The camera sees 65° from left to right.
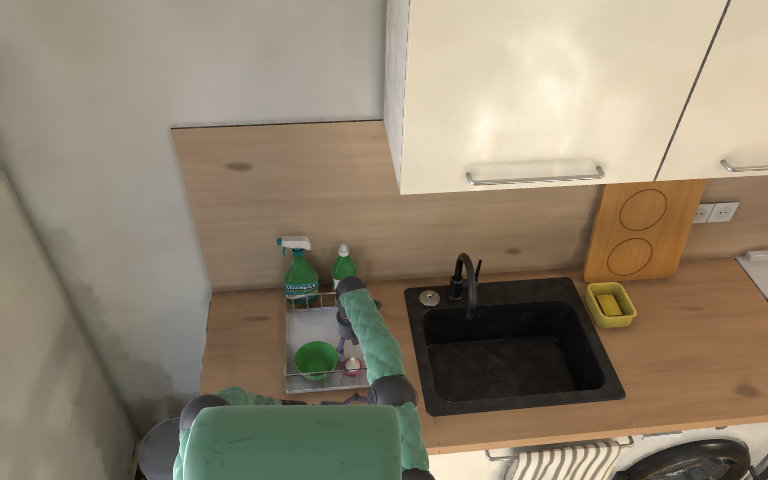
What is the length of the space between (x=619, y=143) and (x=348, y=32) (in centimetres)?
67.5

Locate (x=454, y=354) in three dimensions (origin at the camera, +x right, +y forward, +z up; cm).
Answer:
(23.6, 200.2, -38.4)

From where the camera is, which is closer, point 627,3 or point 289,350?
point 627,3

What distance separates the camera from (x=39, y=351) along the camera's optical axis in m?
1.70

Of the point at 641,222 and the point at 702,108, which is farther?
the point at 641,222

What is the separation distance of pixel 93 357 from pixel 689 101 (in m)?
1.98

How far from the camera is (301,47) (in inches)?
56.36

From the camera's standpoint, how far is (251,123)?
155.6cm

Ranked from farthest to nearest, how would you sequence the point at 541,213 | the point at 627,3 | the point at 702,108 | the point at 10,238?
1. the point at 541,213
2. the point at 10,238
3. the point at 702,108
4. the point at 627,3

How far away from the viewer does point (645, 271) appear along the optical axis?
2019 mm

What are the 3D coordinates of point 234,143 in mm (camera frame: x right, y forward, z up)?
(-396, 1582, 256)

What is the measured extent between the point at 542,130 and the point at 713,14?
377 mm

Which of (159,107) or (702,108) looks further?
(159,107)

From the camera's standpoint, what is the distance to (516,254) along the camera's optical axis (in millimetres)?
1999

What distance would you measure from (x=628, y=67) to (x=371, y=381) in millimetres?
826

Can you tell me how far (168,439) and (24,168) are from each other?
1.07m

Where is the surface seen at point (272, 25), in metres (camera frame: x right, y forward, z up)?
(-0.259, 1.387, 0.498)

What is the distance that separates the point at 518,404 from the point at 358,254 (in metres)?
0.66

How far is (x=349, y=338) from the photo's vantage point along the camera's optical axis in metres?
1.58

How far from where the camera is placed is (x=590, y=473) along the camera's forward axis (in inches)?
68.62

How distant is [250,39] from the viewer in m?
1.40

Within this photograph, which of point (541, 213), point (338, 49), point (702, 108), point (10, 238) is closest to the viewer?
point (702, 108)

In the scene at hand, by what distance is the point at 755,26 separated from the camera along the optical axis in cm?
117.1
